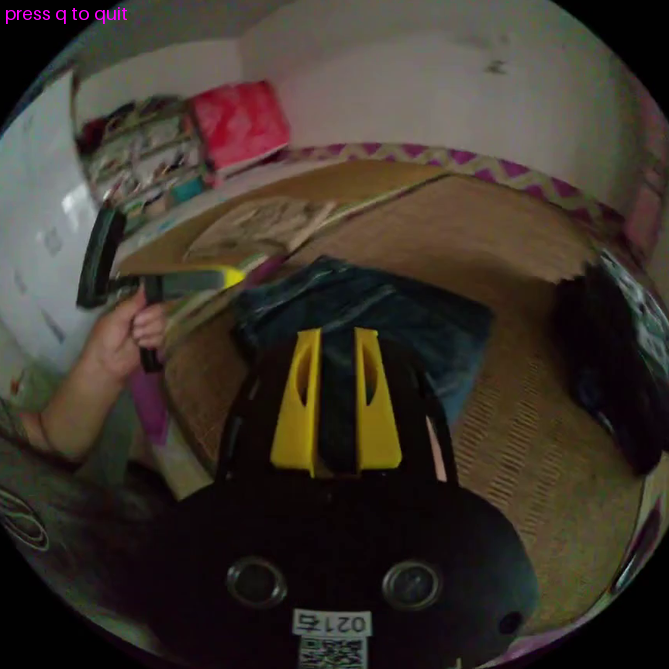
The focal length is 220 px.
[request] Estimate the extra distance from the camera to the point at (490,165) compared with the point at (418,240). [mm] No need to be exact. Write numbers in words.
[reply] Five hundred ninety-four millimetres
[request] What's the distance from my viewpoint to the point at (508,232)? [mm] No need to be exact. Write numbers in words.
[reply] Six hundred ninety-three millimetres
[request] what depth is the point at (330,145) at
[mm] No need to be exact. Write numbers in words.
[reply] Two thousand fifty-eight millimetres
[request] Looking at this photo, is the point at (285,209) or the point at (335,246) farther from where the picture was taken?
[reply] The point at (285,209)
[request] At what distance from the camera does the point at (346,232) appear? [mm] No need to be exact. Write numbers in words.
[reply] Seven hundred seventeen millimetres
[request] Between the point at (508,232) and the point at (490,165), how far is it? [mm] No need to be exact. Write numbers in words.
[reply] One thousand two hundred eighty-nine millimetres
